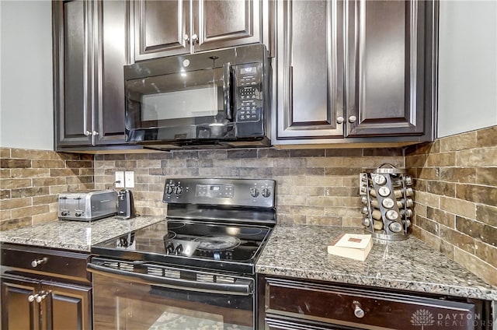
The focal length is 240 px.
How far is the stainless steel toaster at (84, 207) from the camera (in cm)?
160.3
